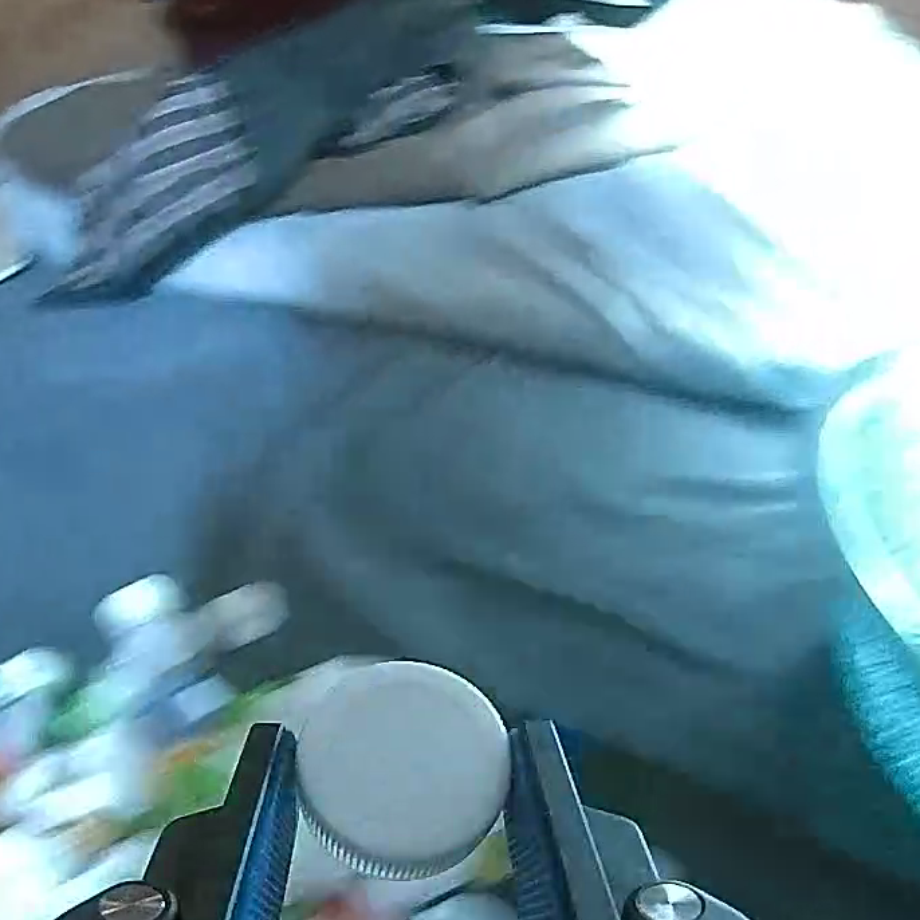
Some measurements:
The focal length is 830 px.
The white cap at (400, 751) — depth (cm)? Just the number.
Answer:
11.2
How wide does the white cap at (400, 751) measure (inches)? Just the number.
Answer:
1.1
